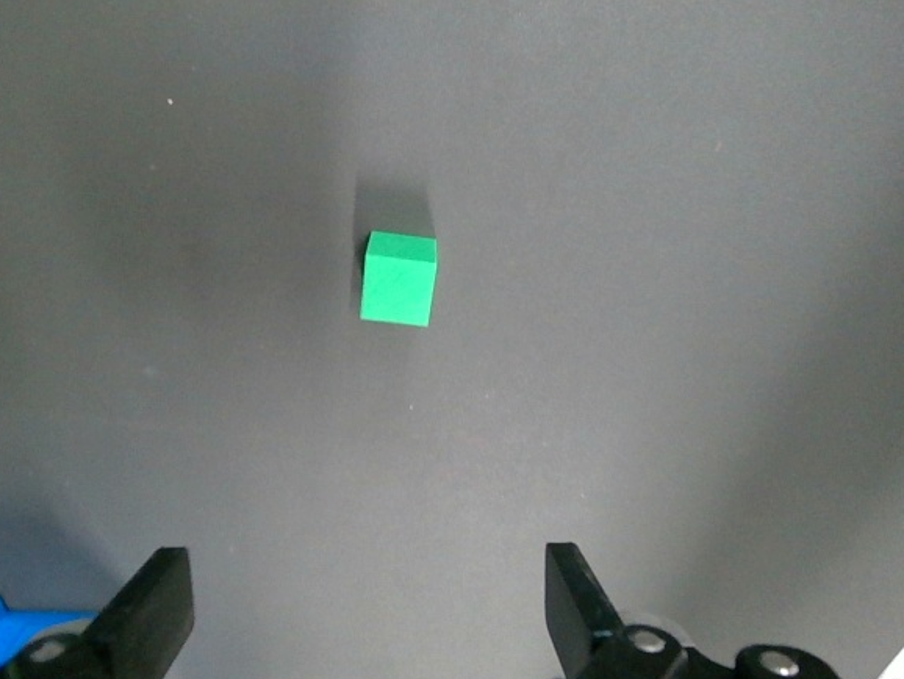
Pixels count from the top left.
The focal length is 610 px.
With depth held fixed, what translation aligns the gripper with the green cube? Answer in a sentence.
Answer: The horizontal and vertical correction to target the green cube is 0.7 centimeters right and 9.6 centimeters up.
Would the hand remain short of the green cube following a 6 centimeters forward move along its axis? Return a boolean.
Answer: True
